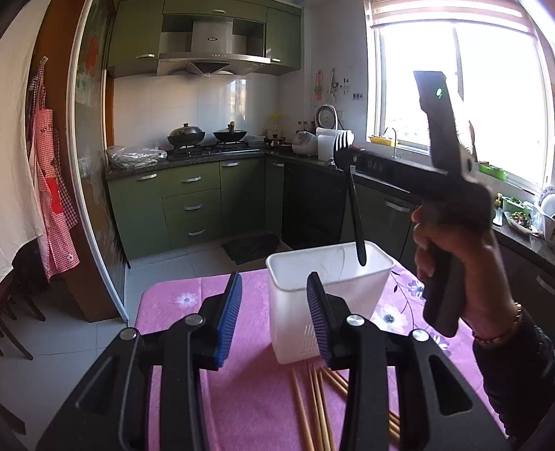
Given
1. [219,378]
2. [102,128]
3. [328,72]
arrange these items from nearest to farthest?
[219,378] < [102,128] < [328,72]

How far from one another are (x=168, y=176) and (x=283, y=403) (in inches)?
61.86

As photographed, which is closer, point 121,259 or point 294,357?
point 294,357

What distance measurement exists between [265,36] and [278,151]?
1146 mm

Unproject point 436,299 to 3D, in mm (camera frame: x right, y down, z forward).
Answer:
(138, 64, 148)

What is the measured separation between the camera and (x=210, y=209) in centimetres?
172.4

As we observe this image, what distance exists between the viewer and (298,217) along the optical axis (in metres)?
1.595

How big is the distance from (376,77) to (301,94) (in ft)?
2.541

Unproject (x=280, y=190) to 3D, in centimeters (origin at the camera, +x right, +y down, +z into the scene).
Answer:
(2.3, -26.9, 170.3)

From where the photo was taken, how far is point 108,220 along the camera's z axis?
120.3 centimetres

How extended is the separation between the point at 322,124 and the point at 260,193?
79.3 cm

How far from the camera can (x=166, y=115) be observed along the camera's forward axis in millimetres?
1656

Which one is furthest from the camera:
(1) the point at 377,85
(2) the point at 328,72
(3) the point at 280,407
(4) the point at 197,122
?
(4) the point at 197,122

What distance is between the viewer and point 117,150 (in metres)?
1.240

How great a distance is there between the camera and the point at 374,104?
4.707 ft

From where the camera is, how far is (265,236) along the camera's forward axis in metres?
2.015

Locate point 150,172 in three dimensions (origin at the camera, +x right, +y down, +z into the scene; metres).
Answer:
(-0.895, -0.376, 1.353)

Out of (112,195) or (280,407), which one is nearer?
(280,407)

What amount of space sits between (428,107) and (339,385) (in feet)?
1.052

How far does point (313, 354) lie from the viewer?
27.3 cm

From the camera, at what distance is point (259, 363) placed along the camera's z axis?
27.2 cm

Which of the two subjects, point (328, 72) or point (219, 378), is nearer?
point (219, 378)

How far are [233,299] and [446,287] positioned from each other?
167 mm
